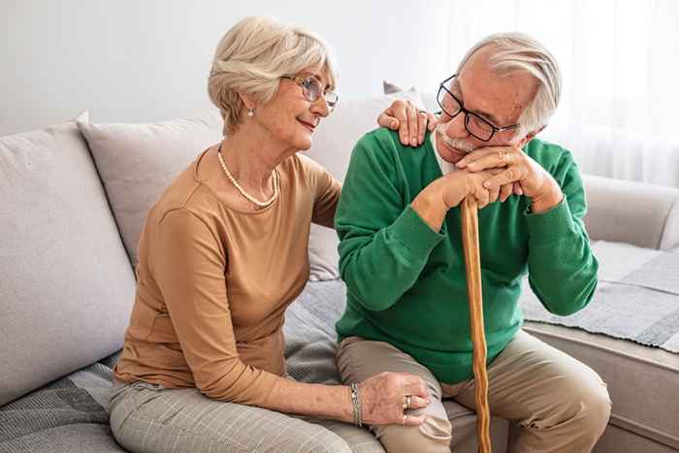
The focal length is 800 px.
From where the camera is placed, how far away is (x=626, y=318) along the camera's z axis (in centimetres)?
192

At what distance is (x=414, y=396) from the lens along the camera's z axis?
1.45m

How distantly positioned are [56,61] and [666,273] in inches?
69.7

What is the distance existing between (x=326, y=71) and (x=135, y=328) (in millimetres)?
596

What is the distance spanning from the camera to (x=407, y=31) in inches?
126

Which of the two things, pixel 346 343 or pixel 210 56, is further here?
pixel 210 56

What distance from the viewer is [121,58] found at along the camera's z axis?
2.35 meters

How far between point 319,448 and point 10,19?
1476 mm

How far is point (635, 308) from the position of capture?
1.97m

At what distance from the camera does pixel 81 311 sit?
5.58 feet

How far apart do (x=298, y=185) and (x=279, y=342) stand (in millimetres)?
318

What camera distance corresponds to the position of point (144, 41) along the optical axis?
2389mm

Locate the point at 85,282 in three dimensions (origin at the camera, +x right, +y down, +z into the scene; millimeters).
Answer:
(-545, 121, 1726)

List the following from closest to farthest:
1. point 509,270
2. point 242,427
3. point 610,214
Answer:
1. point 242,427
2. point 509,270
3. point 610,214

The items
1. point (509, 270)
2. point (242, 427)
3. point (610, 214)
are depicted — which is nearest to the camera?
point (242, 427)

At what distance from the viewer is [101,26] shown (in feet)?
7.50

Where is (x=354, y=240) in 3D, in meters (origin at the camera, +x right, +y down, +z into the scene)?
(0.03, 0.03, 1.49)

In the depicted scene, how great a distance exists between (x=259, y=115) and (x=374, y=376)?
521 millimetres

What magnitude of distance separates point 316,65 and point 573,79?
73.0 inches

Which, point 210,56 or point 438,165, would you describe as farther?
point 210,56

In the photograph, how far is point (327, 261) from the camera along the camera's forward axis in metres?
2.22

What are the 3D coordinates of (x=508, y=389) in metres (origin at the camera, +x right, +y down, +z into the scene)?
(0.34, 0.33, 1.61)

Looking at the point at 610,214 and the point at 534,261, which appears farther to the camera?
the point at 610,214
